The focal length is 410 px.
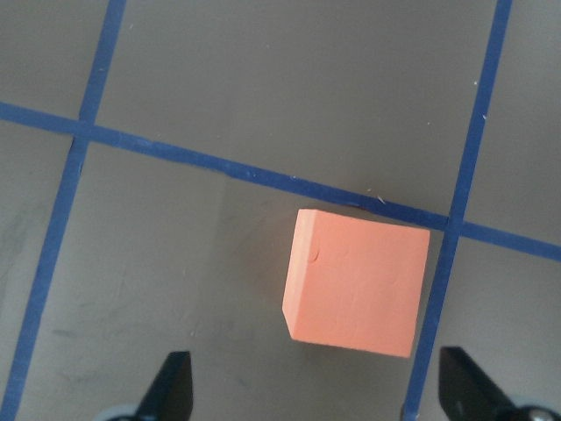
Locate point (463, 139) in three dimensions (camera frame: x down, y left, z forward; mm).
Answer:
(-45, -116, 262)

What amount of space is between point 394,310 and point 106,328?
0.550ft

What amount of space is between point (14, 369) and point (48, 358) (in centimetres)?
2.1

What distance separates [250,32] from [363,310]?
177mm

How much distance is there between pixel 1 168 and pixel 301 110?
181mm

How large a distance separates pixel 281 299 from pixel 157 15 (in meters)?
0.189

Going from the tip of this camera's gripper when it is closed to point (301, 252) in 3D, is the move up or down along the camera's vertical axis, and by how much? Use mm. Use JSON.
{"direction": "up", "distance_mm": 36}

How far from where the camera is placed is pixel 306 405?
25.4cm

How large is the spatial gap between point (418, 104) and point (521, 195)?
0.090 metres

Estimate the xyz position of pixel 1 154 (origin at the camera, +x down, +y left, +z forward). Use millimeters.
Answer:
(-33, 165, 238)

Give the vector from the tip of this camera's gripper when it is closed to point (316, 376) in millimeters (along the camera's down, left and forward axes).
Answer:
(46, -10, 94)

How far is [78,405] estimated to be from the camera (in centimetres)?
24.2

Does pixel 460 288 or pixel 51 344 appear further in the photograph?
pixel 460 288

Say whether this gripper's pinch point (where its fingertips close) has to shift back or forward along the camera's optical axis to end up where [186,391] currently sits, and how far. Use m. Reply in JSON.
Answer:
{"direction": "back", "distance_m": 0.023}

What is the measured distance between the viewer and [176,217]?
24.7 centimetres

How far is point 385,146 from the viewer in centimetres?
25.7

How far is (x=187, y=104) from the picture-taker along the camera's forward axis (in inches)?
9.75

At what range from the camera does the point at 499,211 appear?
264 mm

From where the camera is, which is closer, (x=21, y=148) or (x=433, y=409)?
(x=21, y=148)

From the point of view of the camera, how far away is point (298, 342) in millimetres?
253

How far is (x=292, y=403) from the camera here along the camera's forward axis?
253 mm

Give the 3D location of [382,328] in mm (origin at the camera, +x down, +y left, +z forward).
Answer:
(56, -48, 195)

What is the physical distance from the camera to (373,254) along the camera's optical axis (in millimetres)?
195

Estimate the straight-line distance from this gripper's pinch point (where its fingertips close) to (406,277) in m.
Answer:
0.065
